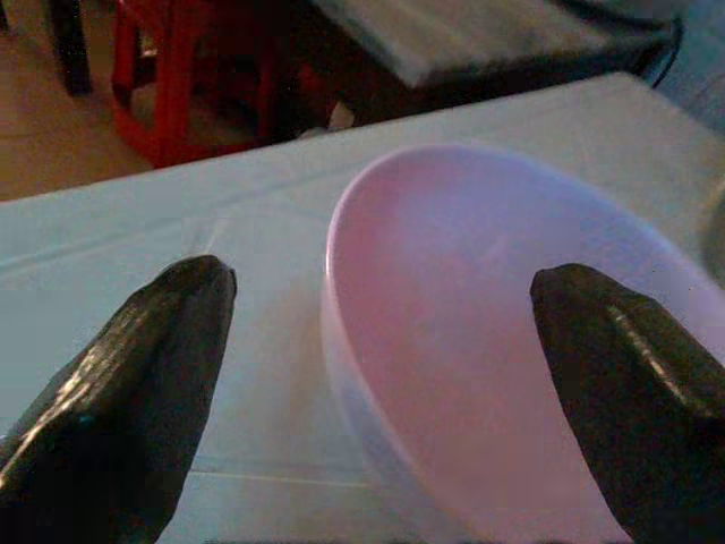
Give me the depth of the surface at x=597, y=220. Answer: Approximately 7.3 in.
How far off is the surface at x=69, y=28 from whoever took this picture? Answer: Approximately 43.7 in.
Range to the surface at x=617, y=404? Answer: Approximately 2.7 in.
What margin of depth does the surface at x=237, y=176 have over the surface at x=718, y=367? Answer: Approximately 5.4 in.
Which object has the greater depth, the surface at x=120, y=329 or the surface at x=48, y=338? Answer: The surface at x=48, y=338.
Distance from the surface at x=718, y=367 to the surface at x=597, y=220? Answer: Approximately 5.2 in.
